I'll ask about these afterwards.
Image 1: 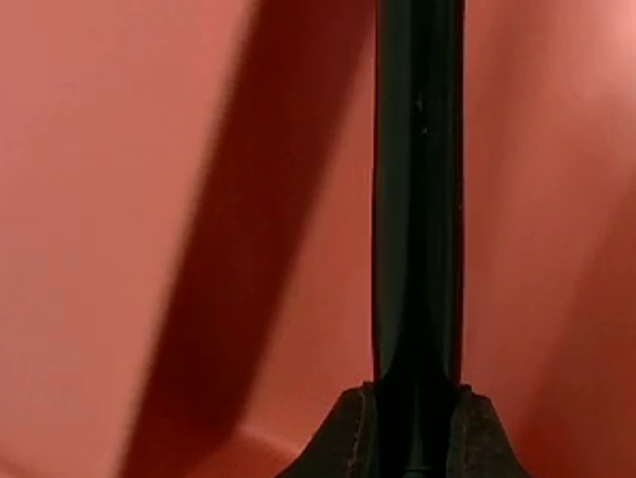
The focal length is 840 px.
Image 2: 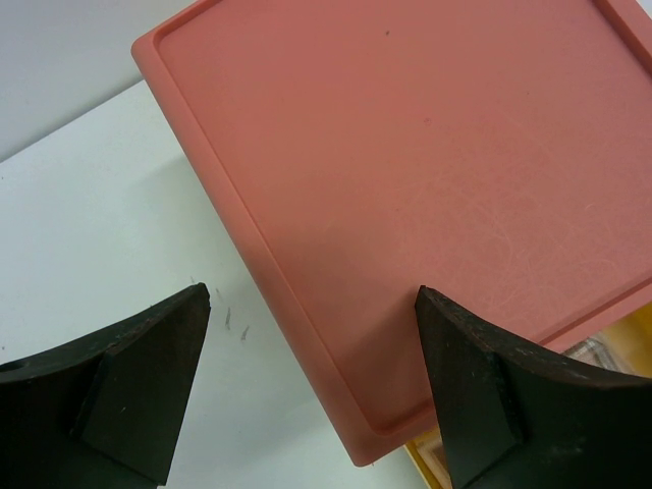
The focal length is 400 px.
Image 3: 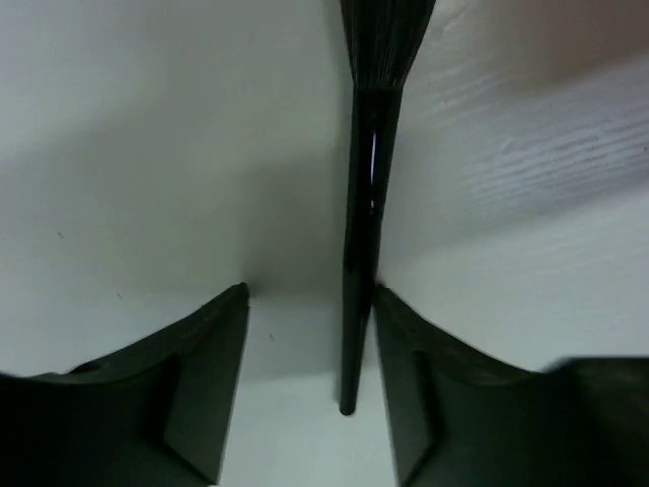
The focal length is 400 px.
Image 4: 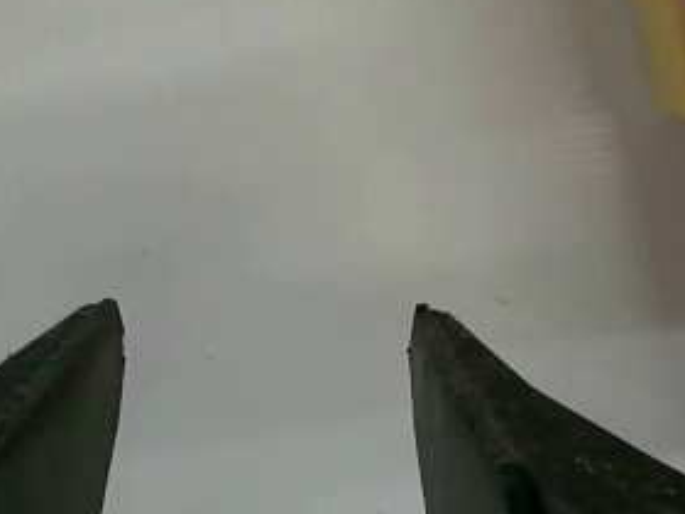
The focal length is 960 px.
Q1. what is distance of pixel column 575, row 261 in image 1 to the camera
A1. 19.8 cm

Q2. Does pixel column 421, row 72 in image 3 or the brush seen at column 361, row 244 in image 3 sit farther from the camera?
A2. the brush seen at column 361, row 244 in image 3

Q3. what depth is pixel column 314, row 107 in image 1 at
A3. 21.2 cm

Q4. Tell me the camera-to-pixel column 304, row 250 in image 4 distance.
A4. 35.7 cm

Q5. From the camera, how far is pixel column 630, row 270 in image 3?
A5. 14.0 cm

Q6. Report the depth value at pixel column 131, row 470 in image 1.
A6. 18.2 cm

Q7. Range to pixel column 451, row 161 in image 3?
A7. 12.3 cm

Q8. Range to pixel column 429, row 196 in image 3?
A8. 12.9 cm

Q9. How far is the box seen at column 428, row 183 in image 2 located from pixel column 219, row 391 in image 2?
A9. 23.3 cm

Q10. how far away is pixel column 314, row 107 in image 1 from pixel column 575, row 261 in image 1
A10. 7.4 cm

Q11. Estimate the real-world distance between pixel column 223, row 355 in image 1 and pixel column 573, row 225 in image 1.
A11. 9.6 cm

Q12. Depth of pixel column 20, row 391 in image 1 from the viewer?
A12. 18.4 cm

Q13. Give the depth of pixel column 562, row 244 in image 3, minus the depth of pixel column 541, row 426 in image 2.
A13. 7.3 cm

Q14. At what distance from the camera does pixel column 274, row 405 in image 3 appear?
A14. 18.8 cm

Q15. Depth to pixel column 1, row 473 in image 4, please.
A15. 9.5 cm

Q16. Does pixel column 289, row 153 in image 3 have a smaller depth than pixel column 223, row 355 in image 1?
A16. yep

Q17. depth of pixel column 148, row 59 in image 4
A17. 35.6 cm

